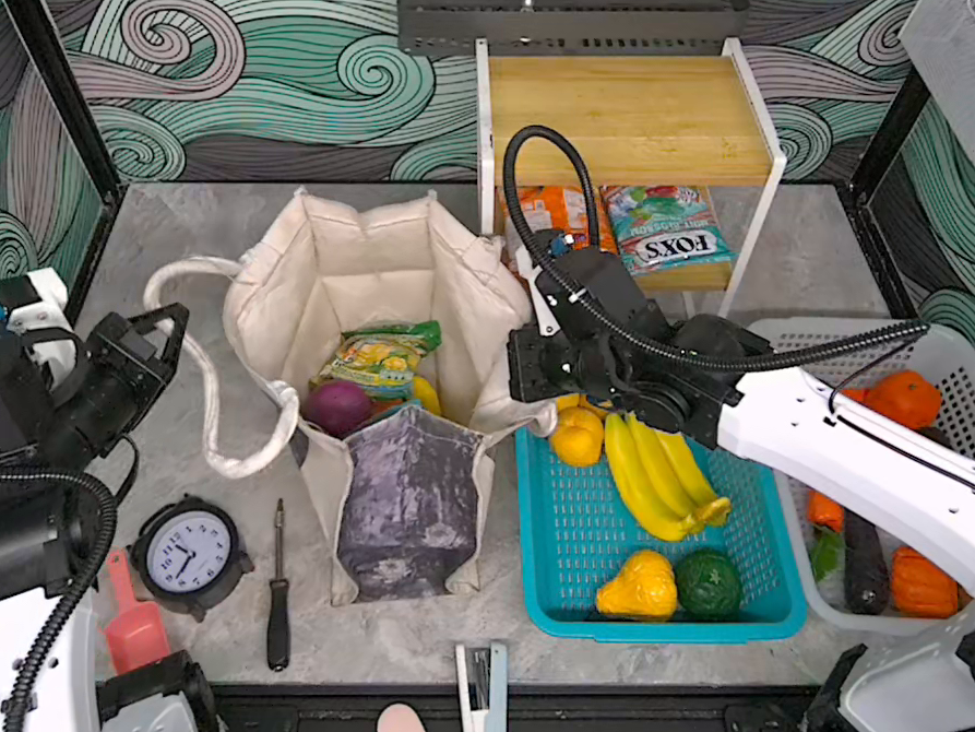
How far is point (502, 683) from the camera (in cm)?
76.9
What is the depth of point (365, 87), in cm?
115.0
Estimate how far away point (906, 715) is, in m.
0.583
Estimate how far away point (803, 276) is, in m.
1.127
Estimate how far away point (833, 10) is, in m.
1.052
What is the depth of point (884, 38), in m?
1.082
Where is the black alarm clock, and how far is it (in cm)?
(186, 553), 84.6 cm
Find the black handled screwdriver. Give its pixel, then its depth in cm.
(280, 595), 83.7 cm
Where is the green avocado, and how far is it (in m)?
(708, 585), 0.798 m
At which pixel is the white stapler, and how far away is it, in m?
(483, 670), 0.771 m
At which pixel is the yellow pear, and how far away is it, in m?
(645, 586), 0.793 m
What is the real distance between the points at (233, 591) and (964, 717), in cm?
66.0
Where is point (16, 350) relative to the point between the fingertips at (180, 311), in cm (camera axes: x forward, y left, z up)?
-19.2, 3.9, -1.0
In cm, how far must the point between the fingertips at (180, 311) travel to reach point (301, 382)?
25.1
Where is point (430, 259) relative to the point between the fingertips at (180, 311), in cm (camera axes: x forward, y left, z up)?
16.1, -21.5, 4.4
